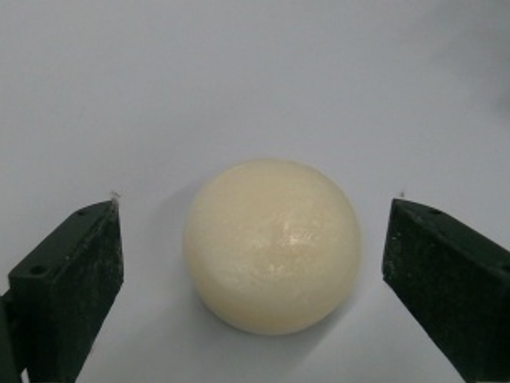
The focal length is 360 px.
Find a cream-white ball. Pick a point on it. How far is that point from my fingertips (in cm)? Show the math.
Where the fingertips would meet: at (246, 225), depth ~ 11.4 cm
Cream-white ball: at (273, 233), depth ~ 12.9 cm
Forward = object depth - fingertip depth = 12.9 - 11.4 = 1.5 cm
Right of the fingertips ~ 1.1 cm
Down from the fingertips ~ 0.4 cm
Total distance = sqrt(forward**2 + right**2 + down**2) = sqrt(1.5**2 + 1.1**2 + 0.4**2) = 1.9 cm
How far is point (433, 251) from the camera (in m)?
0.078
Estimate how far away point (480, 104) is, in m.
0.214
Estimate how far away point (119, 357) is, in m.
0.138
